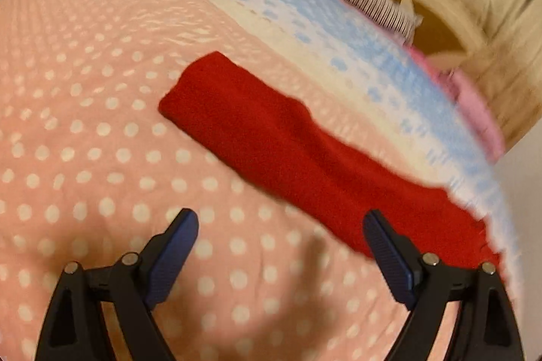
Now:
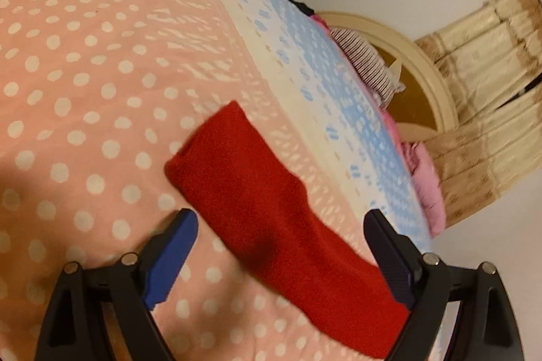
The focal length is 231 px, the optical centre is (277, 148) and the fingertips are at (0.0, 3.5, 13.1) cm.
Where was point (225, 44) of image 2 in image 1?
[202, 17]
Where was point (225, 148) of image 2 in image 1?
[209, 84]
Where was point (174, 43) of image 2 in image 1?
[153, 27]
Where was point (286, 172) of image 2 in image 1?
[281, 96]
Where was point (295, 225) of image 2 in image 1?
[299, 139]
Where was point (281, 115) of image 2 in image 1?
[274, 57]
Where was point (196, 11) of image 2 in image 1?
[171, 3]
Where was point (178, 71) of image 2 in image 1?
[160, 43]
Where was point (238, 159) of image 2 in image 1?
[225, 91]
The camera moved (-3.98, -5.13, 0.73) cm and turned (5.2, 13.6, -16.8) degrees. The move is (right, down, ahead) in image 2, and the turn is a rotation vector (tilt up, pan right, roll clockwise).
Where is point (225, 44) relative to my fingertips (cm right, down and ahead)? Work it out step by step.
In image 1: (202, 17)
Lens distortion: large, but it has little effect on this depth
Corrected for the turn = (202, 17) rotated by (-5.2, -13.6, 16.8) degrees = (184, 9)
Disparity in x = 184 - 225 = -41 px
Pixels from centre = 184 - 277 = -93 px
Depth = (focal length * move right - pixels from centre * move ahead) / disparity = (231 * (-3.98) - (-93) * 0.73) / (-41) = (-919.38 - (-67.89)) / (-41) = -851.49 / (-41) = 20.8 cm
Right of the camera: about -5.2 cm
Down from the camera: about -10.2 cm
Offset = (right, down, depth) - fingertips = (-5.2, -10.2, 20.8) - (0.0, 3.5, 13.1) = (-5.2, -13.7, 7.7) cm
If I closed now, would that point be between the fingertips? no
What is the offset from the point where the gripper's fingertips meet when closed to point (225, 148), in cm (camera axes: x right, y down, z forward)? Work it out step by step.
In image 1: (209, 84)
Lens distortion: too large to triangulate
Depth: about 13.9 cm
Right of the camera = (x - centre x) * depth / focal length = (225 - 277) * 13.9 / 231 = -3.1 cm
Down from the camera = (y - centre y) * depth / focal length = (148 - 148) * 13.9 / 231 = 0.0 cm
Offset = (right, down, depth) - fingertips = (-3.1, 0.0, 13.9) - (0.0, 3.5, 13.1) = (-3.1, -3.5, 0.8) cm
If I closed now, would that point be between the fingertips? no
